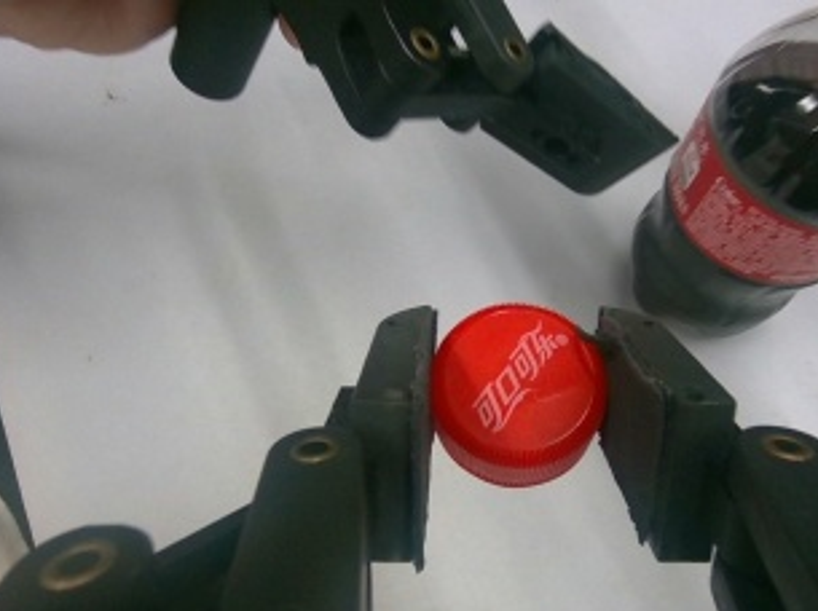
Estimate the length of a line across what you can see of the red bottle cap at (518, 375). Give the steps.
Real span ~ 2.8 cm
Edge pixels: (518, 304), (518, 486)
Apparent span = 486 - 304 = 182 px
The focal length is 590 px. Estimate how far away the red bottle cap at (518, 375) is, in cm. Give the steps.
Distance from the camera = focal length * real span / apparent span = 590 * 2.8 / 182 = 9.1 cm
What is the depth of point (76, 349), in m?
0.237
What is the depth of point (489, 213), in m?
0.255
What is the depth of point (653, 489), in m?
0.077
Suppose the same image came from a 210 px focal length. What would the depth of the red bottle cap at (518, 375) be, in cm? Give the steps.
Distance from the camera = focal length * real span / apparent span = 210 * 2.8 / 182 = 3.2 cm
